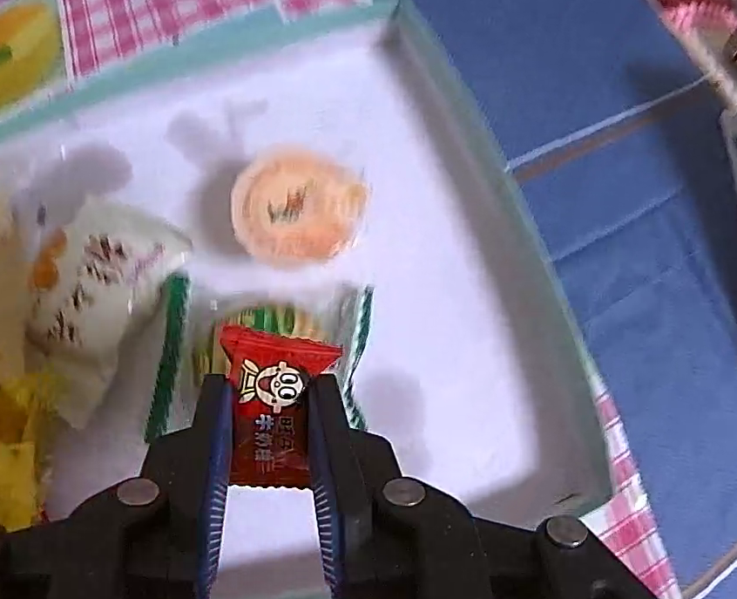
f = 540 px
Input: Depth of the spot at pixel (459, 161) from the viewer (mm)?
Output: 230 mm
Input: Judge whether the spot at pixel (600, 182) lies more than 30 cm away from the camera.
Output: no
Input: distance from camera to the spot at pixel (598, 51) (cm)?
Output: 26.2 cm
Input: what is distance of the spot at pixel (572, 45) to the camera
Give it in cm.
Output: 26.2 cm
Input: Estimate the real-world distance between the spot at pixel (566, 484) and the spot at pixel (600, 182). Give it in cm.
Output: 13.7 cm
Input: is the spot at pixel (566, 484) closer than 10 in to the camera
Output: yes
